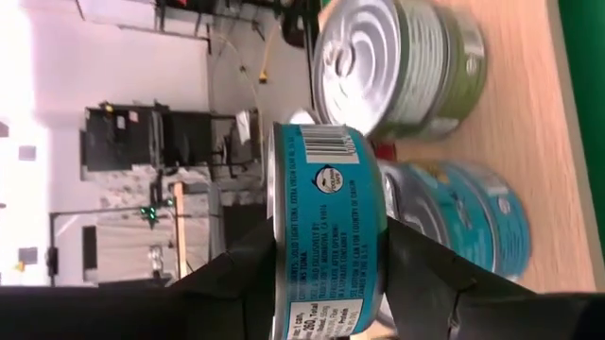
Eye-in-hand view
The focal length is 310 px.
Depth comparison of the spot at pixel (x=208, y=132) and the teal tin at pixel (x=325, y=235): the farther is the spot at pixel (x=208, y=132).
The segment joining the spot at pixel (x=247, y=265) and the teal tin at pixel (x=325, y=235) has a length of 3 cm.
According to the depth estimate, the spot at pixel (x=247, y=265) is 7 cm from the camera.
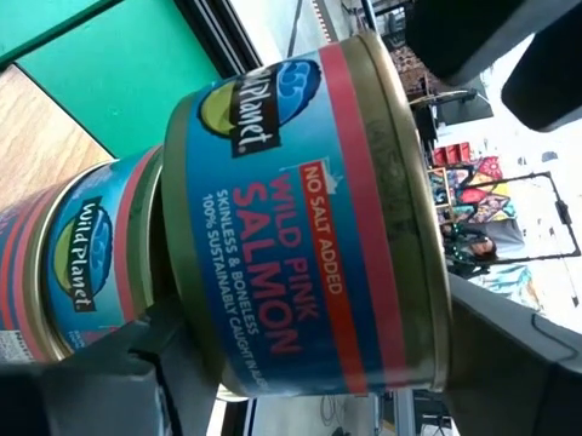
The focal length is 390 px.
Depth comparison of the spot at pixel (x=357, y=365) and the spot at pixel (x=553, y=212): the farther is the spot at pixel (x=553, y=212).
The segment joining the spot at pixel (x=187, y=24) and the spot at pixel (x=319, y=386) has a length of 37 cm.
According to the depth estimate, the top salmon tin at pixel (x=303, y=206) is 7 cm from the camera.
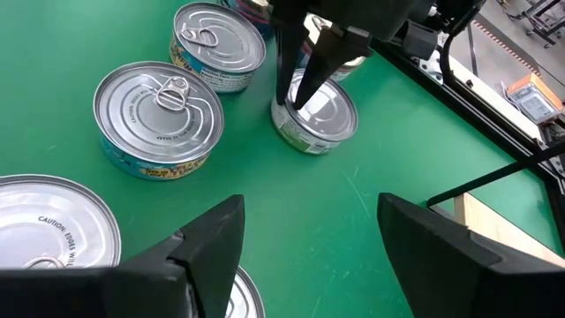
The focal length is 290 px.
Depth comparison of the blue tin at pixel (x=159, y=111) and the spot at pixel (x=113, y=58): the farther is the spot at pixel (x=113, y=58).
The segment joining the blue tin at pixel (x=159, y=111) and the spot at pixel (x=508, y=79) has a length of 387 cm.
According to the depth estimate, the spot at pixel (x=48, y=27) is 23 cm from the camera.
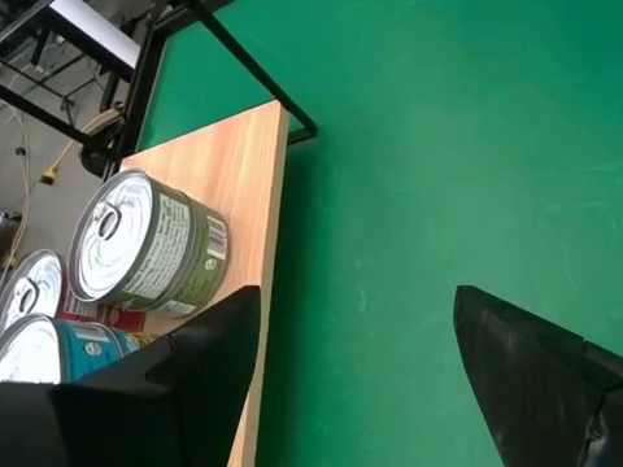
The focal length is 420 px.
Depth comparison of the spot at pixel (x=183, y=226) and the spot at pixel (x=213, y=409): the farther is the spot at pixel (x=183, y=226).
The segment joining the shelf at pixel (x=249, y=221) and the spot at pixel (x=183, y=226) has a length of 5 cm.
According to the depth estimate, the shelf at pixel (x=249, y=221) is 28 cm from the camera.
